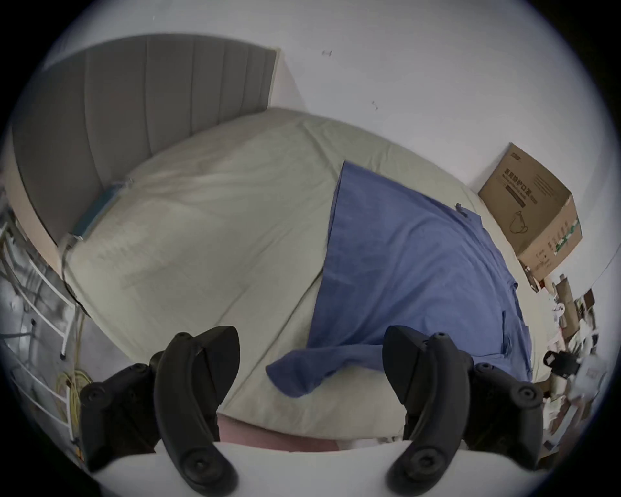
How far does the surface at column 302, row 89 lie from the point of view of this shot (centimeters)? Leave out the unit. 76.7
How far does the surface at column 354, row 282 lie from the point of view of this shot (centimeters)? Leave out the unit. 22.0
How far does the surface at column 229, row 182 lie from the point of view of this shot (centimeters)? Leave out the unit. 29.4
How far does the surface at column 249, row 349 lie from the point of view of this shot (centimeters)? Leave out the unit. 14.6
How far does the surface at column 312, row 280 lie from the point of view of this shot (centimeters)? Leave out the unit. 21.1
How far does the surface at column 401, row 192 lie from the point of view of this shot (centimeters)? Leave out the unit. 40.5
What's the range from the camera to the surface at column 342, row 236 (centimeters)? Leave out the unit. 26.7
Not the pixel distance, the real one: how far is the surface at column 302, row 89 from the surface at column 401, row 192 (centimeters)? Leave out the unit. 87.3
